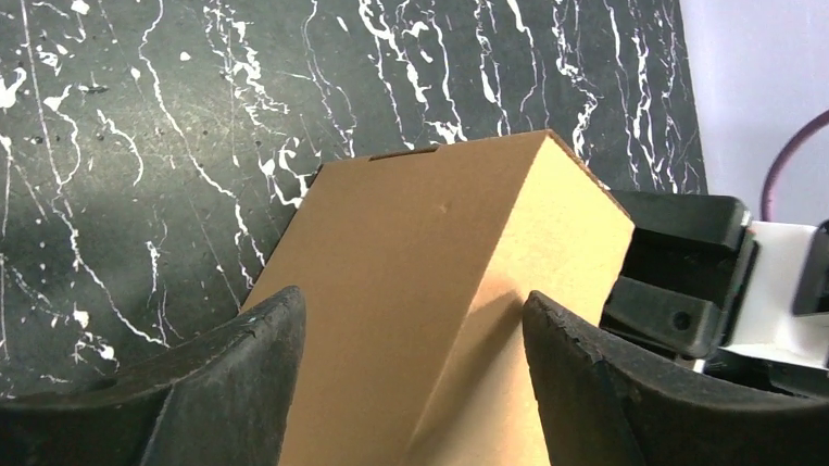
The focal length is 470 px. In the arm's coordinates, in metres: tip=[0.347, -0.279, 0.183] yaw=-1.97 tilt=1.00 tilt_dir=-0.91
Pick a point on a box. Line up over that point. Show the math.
Box: at (436, 230)
Where the gripper would land: (251, 250)
Gap right in the image ≈ 0.021 m
Gap up in the image ≈ 0.017 m
Image right, in the arm's axes = (cos(yaw), sin(yaw)) = (cos(-1.97), sin(-1.97)) = (-0.389, -0.921)
Image up, in the arm's axes = (-sin(yaw), cos(yaw)) = (0.921, -0.389)
Move = gap right · image right + gap up · image up = 0.021 · (-0.389, -0.921) + 0.017 · (0.921, -0.389) = (0.007, -0.026) m
Goal = tip + move = (0.347, -0.279) + (0.007, -0.026) = (0.354, -0.305) m
Distance to move = √(0.007² + (-0.026)²) = 0.027 m
Lined up before the move (within 0.02 m)? 0.027 ≥ 0.02, so no
